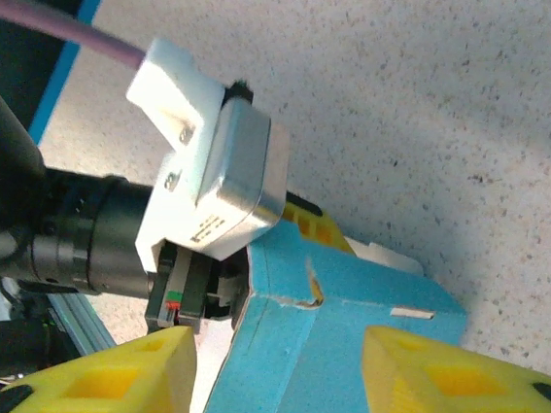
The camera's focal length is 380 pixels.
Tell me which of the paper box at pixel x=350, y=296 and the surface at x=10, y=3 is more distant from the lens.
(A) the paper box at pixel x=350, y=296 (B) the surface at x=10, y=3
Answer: (A)
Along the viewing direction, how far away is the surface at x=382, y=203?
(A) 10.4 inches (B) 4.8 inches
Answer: (A)
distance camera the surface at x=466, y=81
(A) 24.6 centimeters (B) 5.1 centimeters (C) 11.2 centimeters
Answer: (A)
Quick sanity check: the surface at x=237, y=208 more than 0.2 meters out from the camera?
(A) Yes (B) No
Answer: (B)
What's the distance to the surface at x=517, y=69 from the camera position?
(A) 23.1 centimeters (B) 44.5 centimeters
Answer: (A)
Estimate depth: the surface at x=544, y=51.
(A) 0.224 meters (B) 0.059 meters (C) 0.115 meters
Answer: (A)
